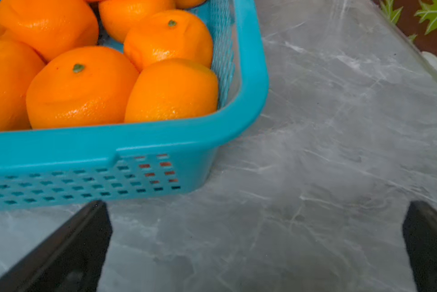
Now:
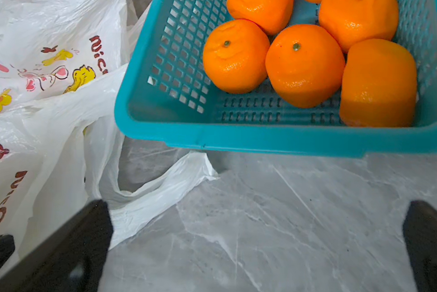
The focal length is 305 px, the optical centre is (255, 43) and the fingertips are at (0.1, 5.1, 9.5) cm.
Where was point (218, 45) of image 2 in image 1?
out of view
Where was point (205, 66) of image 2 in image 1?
out of view
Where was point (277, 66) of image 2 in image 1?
[44, 92]
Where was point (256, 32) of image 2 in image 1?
[28, 56]
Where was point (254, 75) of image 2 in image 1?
[7, 114]
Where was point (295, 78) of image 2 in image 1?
[67, 107]
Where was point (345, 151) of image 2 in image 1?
[83, 154]
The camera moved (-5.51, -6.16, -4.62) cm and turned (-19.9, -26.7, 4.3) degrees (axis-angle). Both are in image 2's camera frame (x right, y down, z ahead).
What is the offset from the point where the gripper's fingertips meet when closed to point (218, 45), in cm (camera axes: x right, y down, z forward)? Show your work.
Match in image 1: out of view, so can't triangulate
Estimated depth ≈ 31.8 cm
Right of the camera = (x − centre x) × depth / focal length = (218 − 255) × 31.8 / 305 = -3.9 cm
Down from the camera = (y − centre y) × depth / focal length = (45 − 43) × 31.8 / 305 = 0.2 cm
From the fingertips = (right, down, depth) − fingertips = (-3.9, 0.2, 31.8) − (0.1, 5.1, 9.5) = (-4.0, -4.9, 22.3) cm
Between the fingers? no
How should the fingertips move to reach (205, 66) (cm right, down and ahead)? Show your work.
Match in image 1: out of view, so can't triangulate
Estimated depth ≈ 32.0 cm
Right of the camera ≈ -5.2 cm
Down from the camera ≈ 2.2 cm
From the fingertips = (right, down, depth) − fingertips = (-5.2, 2.2, 32.0) − (0.1, 5.1, 9.5) = (-5.3, -2.9, 22.5) cm
Between the fingers? no
